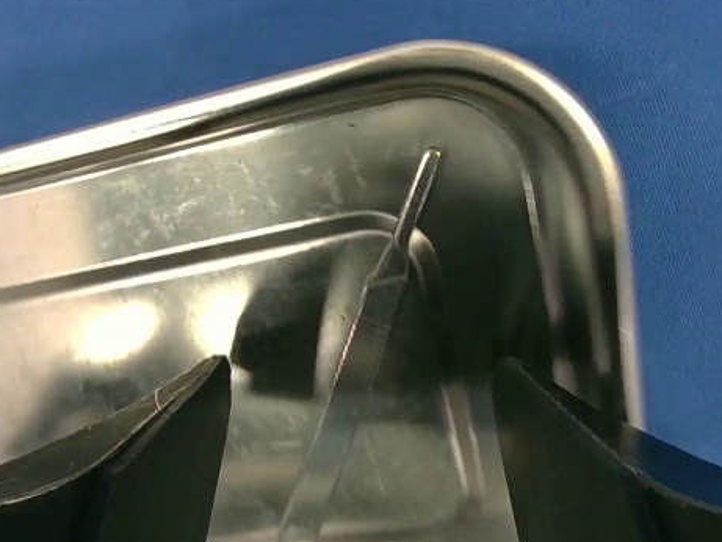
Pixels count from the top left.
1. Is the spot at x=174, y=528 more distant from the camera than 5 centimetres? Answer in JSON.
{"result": true}
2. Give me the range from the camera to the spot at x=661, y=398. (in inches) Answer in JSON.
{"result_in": 5.8}
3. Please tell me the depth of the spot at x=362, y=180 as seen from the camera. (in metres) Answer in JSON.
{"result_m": 0.140}
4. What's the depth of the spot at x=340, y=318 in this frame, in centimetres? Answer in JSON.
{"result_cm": 15.0}
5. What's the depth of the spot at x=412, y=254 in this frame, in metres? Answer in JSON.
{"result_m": 0.143}
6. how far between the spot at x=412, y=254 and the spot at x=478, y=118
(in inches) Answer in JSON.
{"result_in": 1.3}
